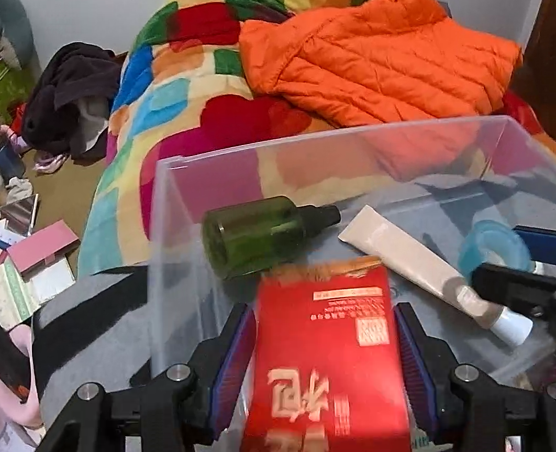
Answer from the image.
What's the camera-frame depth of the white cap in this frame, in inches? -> 5.8 in
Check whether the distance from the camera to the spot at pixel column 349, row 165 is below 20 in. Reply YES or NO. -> YES
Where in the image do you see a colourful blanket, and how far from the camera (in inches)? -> column 198, row 101, 19.2 in
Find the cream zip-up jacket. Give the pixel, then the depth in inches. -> not in view
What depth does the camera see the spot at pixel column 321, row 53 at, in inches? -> 17.2 in
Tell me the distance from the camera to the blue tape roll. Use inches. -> 5.3 in
